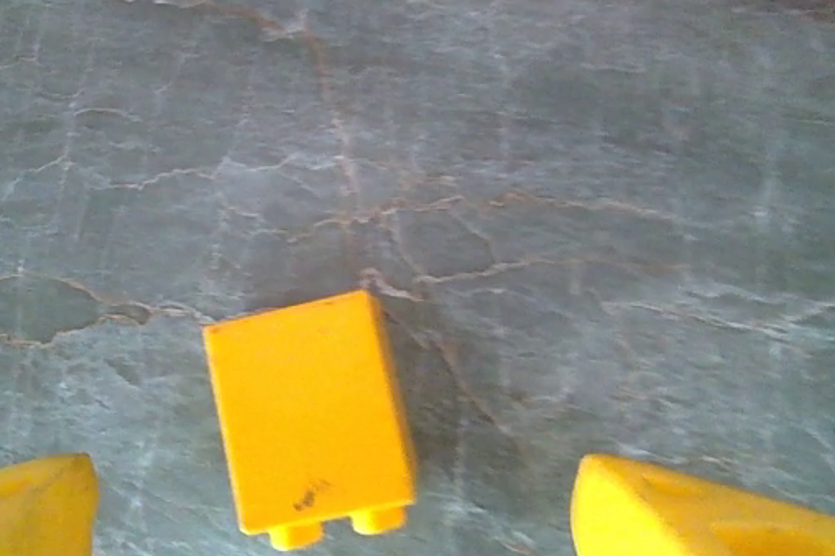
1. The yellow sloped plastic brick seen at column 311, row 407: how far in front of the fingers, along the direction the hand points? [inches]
about 0.9 inches
